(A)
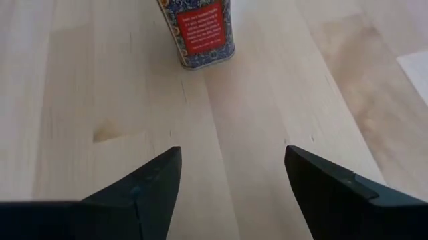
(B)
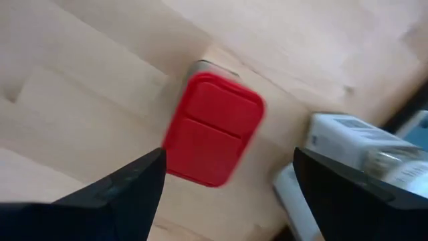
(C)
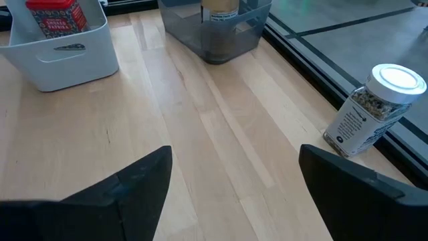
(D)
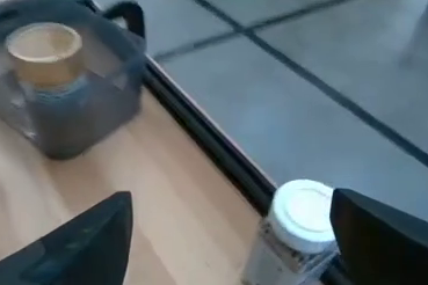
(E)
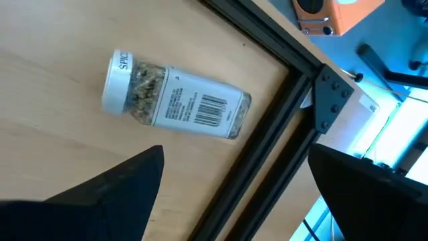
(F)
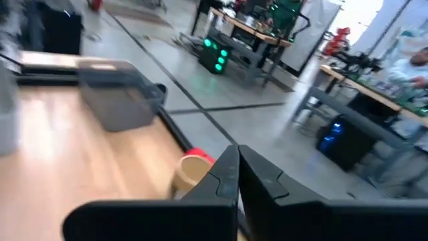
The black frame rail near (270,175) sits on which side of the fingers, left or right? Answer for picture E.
Right.
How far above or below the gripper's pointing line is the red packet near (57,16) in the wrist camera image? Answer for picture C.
Up: 93 mm.
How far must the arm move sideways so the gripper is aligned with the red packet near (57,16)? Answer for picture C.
Left: 278 mm.
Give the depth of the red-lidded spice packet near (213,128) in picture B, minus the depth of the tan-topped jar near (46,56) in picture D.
-182 mm.
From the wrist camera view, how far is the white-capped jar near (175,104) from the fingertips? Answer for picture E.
~65 mm.
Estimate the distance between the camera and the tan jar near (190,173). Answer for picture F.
~327 mm.
